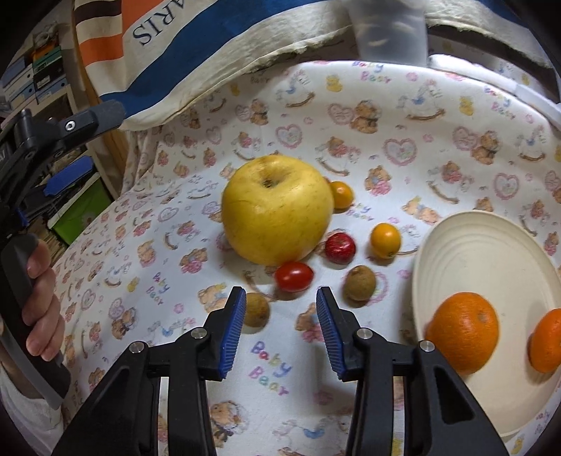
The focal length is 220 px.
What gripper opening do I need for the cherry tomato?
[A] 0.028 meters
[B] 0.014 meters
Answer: A
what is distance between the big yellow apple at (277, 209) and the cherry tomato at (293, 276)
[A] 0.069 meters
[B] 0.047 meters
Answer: B
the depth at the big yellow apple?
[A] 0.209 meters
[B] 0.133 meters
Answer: B
